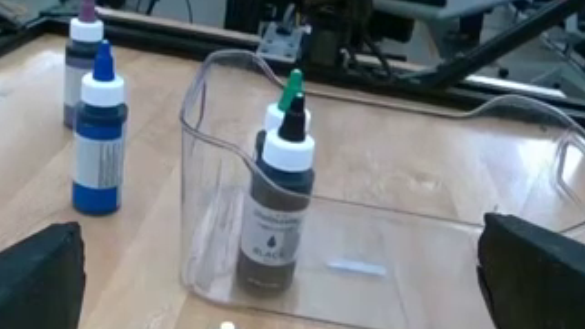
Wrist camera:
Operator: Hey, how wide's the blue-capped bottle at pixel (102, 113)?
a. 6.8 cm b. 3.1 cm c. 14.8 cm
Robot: b
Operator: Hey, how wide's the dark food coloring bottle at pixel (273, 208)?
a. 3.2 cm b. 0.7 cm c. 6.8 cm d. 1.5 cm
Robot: a
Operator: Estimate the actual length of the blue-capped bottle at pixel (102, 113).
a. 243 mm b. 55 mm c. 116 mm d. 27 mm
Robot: c
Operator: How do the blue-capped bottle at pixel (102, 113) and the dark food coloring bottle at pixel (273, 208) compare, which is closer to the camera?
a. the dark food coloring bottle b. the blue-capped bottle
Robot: a
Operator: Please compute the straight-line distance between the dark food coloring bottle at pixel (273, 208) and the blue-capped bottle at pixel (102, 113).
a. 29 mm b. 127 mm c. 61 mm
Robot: b
